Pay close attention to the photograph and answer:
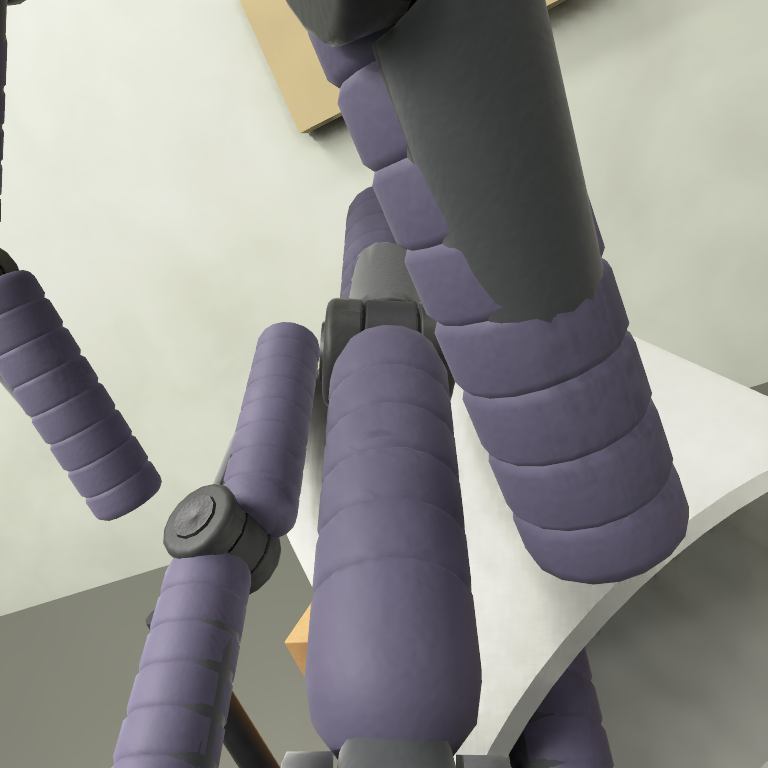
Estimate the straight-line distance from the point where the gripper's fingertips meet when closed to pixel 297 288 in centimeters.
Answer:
168.2

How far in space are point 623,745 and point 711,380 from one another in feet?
0.304

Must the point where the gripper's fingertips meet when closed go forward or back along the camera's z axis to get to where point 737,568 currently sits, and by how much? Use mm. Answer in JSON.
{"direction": "forward", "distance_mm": 22}

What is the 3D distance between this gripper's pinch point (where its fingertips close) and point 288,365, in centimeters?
1.8

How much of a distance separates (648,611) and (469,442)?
0.094 m

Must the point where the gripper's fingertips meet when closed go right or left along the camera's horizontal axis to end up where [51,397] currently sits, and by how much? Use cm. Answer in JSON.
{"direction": "left", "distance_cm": 5.7}

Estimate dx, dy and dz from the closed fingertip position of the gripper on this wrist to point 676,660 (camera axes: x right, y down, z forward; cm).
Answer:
(7.2, 7.5, 2.7)

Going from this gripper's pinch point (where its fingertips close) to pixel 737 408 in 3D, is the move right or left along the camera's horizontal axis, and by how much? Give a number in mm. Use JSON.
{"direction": "right", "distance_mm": 55}

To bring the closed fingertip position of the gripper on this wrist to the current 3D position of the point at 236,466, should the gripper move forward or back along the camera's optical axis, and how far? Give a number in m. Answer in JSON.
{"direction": "back", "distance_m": 0.018}

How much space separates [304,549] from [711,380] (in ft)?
0.287

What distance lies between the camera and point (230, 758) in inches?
29.64

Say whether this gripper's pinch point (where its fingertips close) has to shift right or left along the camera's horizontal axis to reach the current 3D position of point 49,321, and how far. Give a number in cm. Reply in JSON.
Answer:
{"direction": "left", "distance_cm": 5.8}

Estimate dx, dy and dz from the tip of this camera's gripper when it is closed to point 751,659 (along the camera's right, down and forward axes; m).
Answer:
(0.084, 0.070, 0.017)

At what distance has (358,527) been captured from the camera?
54 mm

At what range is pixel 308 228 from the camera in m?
1.712

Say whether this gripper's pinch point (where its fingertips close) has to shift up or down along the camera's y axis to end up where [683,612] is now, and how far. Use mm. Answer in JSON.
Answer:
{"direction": "down", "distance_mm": 64}

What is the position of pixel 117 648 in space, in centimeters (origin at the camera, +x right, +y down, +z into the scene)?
(-45.6, 45.2, 111.6)

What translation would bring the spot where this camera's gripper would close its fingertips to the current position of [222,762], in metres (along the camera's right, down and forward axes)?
(-0.185, 0.444, 0.622)

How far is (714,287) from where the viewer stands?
1586 mm

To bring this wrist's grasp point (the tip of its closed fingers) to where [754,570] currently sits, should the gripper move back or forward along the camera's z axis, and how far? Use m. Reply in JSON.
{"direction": "forward", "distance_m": 0.019}
